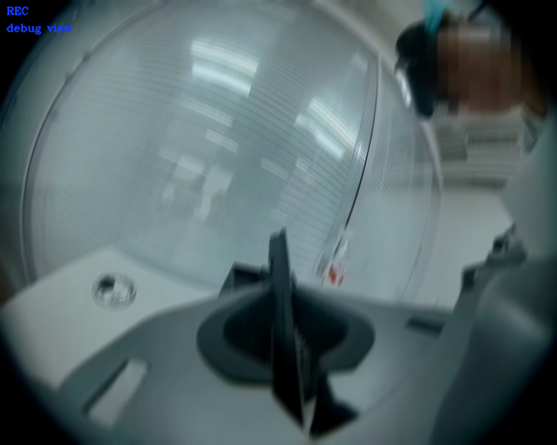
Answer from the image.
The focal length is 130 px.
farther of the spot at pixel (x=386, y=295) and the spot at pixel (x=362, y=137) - the spot at pixel (x=386, y=295)
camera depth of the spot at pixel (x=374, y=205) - 436 mm
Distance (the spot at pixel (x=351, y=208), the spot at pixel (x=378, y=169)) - 244 mm
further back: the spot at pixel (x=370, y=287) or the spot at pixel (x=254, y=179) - the spot at pixel (x=370, y=287)
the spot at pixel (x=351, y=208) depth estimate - 376 mm
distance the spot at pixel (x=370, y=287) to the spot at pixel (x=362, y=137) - 648 mm
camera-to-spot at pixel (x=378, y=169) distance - 427 mm
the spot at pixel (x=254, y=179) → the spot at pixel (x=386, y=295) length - 991 mm
